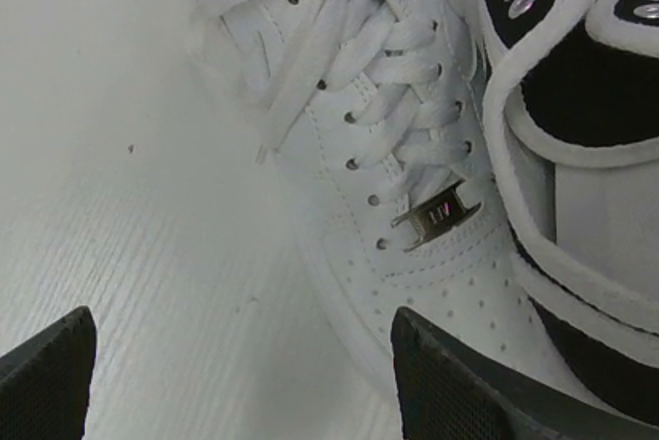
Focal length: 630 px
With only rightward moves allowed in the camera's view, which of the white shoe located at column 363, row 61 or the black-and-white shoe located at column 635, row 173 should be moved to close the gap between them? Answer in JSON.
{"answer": "the white shoe"}
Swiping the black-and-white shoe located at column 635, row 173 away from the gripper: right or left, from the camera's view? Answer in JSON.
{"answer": "right"}
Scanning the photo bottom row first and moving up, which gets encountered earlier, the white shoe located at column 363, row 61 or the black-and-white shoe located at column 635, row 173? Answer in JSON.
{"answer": "the black-and-white shoe"}
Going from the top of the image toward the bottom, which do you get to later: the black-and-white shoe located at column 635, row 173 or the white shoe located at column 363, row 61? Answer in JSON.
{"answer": "the black-and-white shoe"}
